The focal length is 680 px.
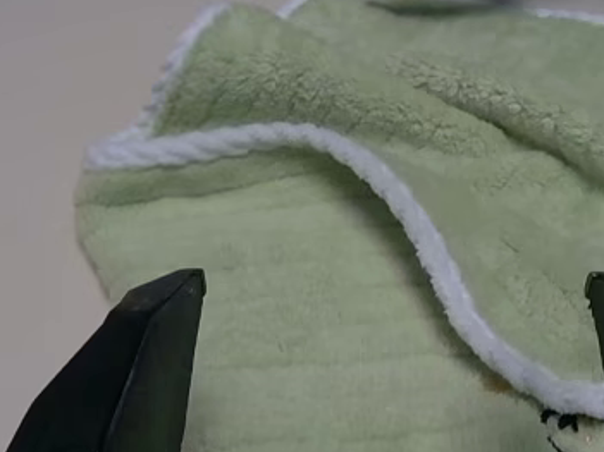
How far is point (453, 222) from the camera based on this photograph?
0.191 m

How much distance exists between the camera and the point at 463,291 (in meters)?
0.170

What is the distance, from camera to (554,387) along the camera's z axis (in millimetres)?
155

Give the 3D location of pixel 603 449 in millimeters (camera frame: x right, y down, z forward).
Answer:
(66, 49, 146)

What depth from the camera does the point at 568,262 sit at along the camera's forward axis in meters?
0.181

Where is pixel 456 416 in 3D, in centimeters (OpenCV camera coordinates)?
(3.5, 4.4, 15.4)

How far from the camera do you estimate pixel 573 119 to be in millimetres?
214

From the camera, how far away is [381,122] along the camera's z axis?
0.224 meters

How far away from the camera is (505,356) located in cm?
16.0

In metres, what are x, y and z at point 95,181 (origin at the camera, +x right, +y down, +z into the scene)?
(-0.063, -0.014, 0.211)

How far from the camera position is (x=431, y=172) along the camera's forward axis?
20.6 centimetres

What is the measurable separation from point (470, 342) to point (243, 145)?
0.094 meters

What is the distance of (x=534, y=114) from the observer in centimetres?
21.9
